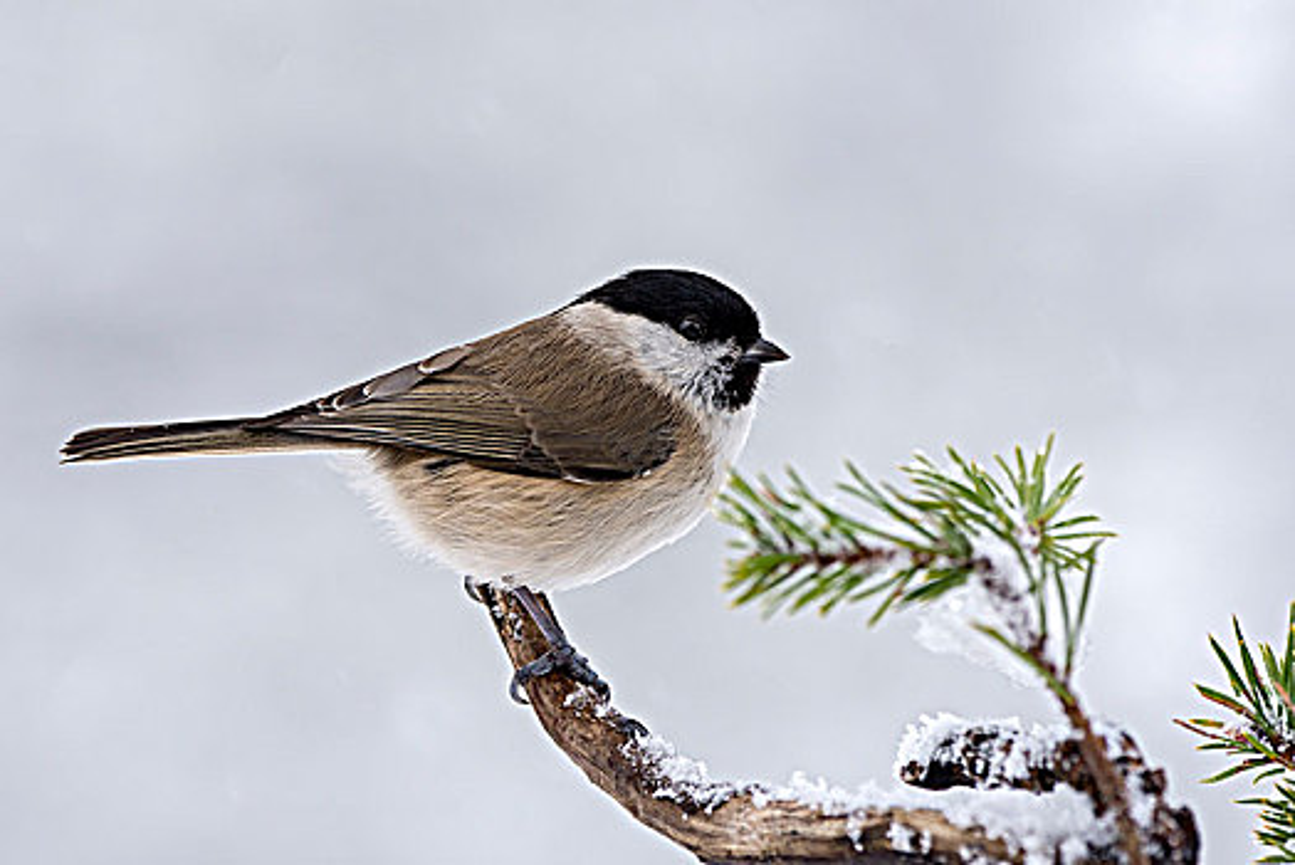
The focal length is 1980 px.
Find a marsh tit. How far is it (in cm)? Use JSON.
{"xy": [532, 438], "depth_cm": 31.7}
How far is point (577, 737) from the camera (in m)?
0.295
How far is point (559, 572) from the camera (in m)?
0.310
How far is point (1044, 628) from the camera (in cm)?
19.7
